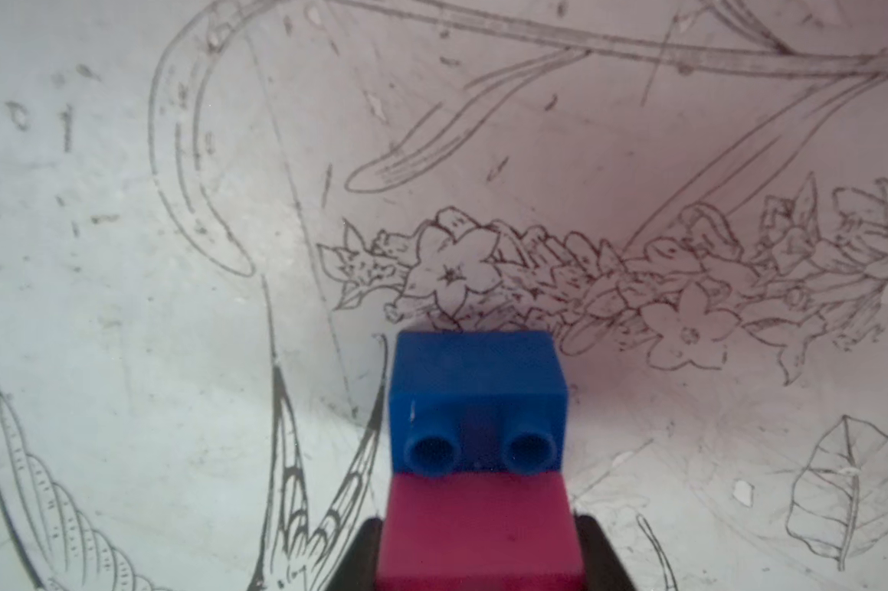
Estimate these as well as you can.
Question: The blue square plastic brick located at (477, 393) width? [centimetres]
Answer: about 3.0 cm

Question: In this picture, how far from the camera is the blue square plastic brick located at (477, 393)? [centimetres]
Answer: about 8.8 cm

